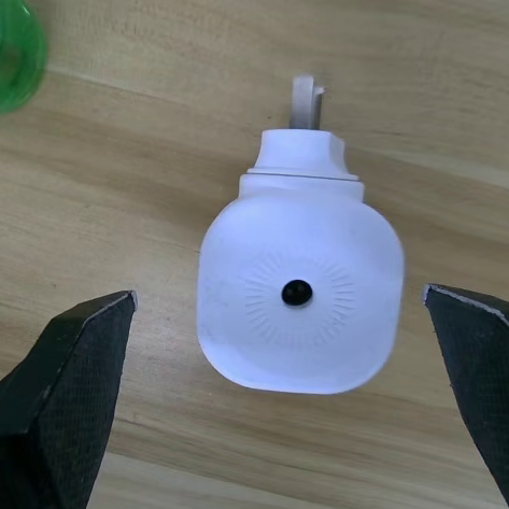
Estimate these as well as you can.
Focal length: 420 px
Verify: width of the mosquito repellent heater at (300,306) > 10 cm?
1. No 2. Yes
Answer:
1.
